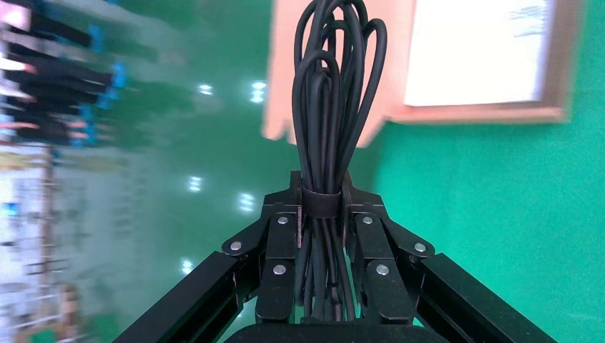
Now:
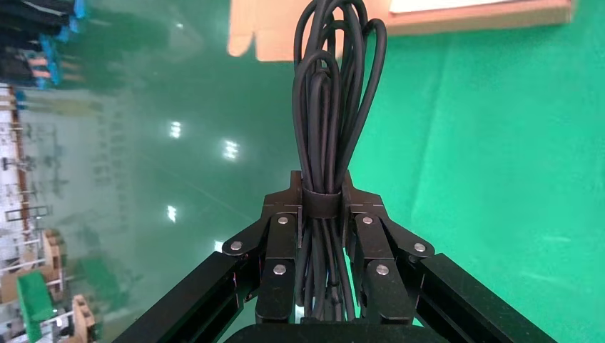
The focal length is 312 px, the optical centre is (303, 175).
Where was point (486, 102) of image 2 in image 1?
[500, 185]
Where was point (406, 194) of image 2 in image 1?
hidden
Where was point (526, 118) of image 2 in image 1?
[539, 201]
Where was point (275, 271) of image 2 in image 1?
on the gripper
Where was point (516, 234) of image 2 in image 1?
[543, 311]
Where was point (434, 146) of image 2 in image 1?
[456, 223]
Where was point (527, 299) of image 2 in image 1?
out of view
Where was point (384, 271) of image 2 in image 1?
on the gripper
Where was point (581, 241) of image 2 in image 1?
out of view
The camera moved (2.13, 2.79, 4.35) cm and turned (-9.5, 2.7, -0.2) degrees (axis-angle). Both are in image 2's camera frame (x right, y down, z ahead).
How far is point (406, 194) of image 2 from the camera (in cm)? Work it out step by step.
Same point in image 1: hidden, so can't triangulate
Estimated depth ≈ 37.9 cm
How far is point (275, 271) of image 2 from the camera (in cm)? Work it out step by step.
Same point in image 1: it moves with the camera, so can't triangulate
Estimated depth ≈ 9.3 cm
